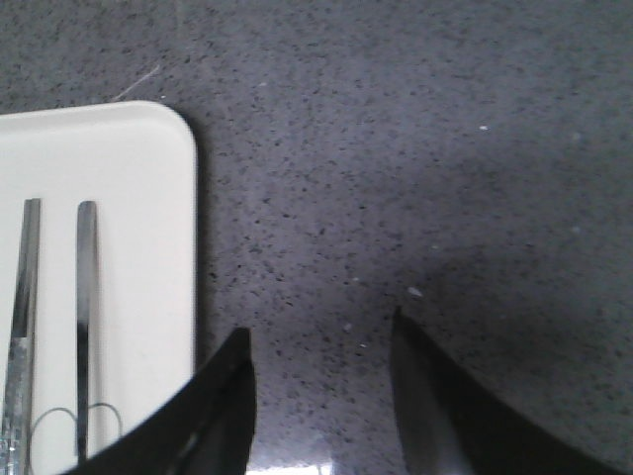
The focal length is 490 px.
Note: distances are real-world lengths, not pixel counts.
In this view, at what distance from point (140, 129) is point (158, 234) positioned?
6.1 centimetres

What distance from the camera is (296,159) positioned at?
0.27 m

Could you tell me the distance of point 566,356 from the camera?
23.5cm

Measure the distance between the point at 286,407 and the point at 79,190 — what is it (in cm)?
16.2

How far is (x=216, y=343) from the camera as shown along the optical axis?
0.815ft

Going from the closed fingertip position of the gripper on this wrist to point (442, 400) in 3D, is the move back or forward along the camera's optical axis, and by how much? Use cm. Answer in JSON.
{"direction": "back", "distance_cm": 3.8}

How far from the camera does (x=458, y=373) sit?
88 mm

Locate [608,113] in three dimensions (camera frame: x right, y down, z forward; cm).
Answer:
(15.8, -6.0, 26.3)

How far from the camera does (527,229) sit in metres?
0.25

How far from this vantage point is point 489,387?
23.4 centimetres

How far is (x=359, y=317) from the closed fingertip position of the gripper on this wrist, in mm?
132

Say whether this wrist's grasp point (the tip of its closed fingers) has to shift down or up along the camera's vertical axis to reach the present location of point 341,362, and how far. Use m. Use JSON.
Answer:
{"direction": "down", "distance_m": 0.036}

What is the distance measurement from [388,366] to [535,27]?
20.6 cm

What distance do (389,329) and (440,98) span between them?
0.13 metres

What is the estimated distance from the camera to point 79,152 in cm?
27.7

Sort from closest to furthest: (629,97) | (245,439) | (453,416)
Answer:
1. (453,416)
2. (245,439)
3. (629,97)

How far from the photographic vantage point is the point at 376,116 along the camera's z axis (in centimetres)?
27.3

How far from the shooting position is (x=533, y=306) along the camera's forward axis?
0.24m

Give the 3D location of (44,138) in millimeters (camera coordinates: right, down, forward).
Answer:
(-153, -50, 279)

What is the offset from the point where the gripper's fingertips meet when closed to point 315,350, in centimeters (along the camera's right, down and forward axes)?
(-0.2, 3.0, 12.8)

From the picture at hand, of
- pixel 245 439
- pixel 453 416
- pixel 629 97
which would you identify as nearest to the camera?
pixel 453 416

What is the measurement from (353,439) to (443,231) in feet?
0.37

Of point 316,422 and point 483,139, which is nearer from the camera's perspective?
point 316,422

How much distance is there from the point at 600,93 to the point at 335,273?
0.570ft

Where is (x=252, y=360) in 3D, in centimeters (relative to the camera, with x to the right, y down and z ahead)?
(-1.3, 2.9, 10.4)

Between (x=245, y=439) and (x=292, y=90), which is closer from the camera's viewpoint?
(x=245, y=439)
